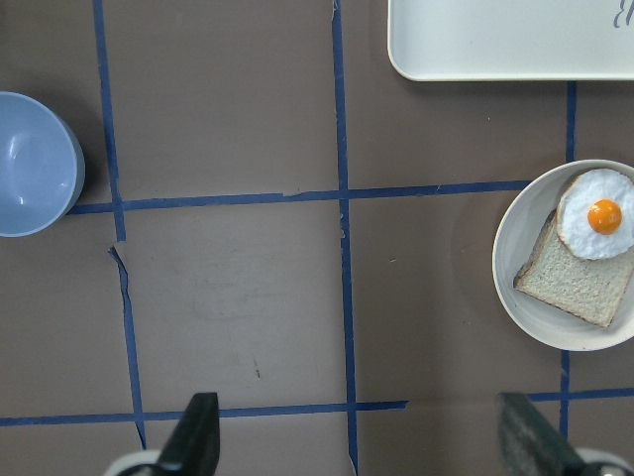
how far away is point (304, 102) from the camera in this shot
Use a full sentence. The distance between the lens and point (304, 102) is 47 centimetres.
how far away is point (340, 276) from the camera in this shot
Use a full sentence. The distance between the lens and point (340, 276) is 51 centimetres.
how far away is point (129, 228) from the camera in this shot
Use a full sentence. The distance between the lens and point (129, 228) is 49 centimetres.
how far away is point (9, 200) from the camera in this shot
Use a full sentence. The distance between the lens and point (9, 200) is 48 centimetres.
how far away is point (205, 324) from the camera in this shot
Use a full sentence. The distance between the lens and point (205, 324) is 52 centimetres.
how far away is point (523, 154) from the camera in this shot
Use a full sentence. The distance between the lens and point (523, 154) is 48 centimetres.
